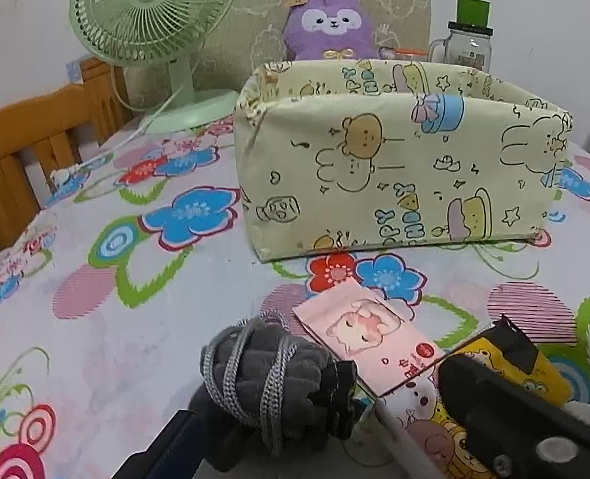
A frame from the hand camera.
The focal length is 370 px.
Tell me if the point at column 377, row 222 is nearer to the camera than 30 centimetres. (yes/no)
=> Yes
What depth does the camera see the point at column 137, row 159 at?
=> 42.2 centimetres
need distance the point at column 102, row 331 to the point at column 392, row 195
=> 18.6 centimetres
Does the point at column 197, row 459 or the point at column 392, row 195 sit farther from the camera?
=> The point at column 392, row 195
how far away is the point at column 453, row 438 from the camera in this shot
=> 9.9 centimetres
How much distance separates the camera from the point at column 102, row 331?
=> 19.6 centimetres
